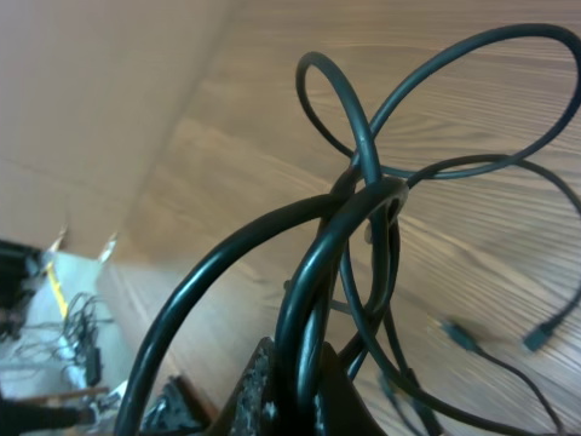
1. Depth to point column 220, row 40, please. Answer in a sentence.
The estimated depth of point column 220, row 40 from the camera is 0.875 m.
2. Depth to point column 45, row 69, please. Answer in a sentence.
The estimated depth of point column 45, row 69 from the camera is 0.692 m.
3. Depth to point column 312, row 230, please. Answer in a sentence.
The estimated depth of point column 312, row 230 from the camera is 0.532 m.
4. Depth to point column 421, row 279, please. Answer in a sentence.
The estimated depth of point column 421, row 279 from the camera is 0.412 m.
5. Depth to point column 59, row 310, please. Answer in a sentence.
The estimated depth of point column 59, row 310 from the camera is 3.036 m.
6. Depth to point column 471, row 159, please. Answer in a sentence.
The estimated depth of point column 471, row 159 from the camera is 0.416 m.
